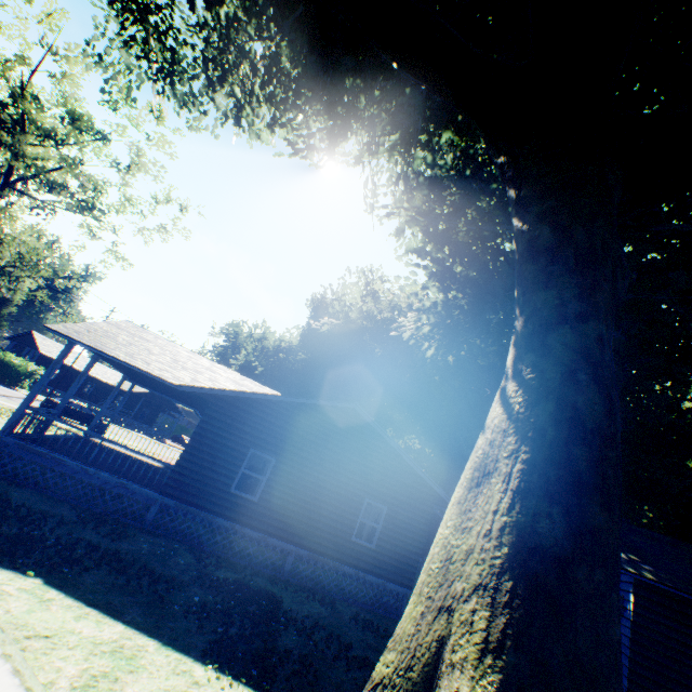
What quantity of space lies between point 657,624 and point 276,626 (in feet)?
34.7

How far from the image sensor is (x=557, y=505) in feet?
16.3

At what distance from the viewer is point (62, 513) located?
31.9 feet

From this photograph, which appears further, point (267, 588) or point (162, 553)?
point (267, 588)

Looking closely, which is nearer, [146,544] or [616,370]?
[146,544]

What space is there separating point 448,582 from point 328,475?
8.62 meters

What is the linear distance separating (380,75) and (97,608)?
18367mm

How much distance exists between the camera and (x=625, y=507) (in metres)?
22.2

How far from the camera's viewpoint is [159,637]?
6145 millimetres

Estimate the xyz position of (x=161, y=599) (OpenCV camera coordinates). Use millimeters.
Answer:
(-3880, 5336, 7281)

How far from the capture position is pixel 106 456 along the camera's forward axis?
14.7m

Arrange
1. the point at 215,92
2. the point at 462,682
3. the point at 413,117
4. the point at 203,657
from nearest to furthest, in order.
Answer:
the point at 462,682 → the point at 203,657 → the point at 413,117 → the point at 215,92

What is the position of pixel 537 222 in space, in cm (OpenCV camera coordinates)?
(435, -281, 785)

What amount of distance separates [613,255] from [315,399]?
33.1 ft

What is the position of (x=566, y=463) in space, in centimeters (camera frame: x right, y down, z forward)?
(336, 179, 528)

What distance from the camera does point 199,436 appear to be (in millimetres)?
12367

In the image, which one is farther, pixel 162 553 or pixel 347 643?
pixel 162 553

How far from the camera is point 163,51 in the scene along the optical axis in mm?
17219

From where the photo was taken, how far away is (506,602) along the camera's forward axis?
443cm

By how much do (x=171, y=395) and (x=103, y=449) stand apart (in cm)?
396

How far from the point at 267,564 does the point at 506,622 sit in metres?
11.3

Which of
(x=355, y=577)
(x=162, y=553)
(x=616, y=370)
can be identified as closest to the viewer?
(x=162, y=553)

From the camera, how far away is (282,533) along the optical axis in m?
12.5
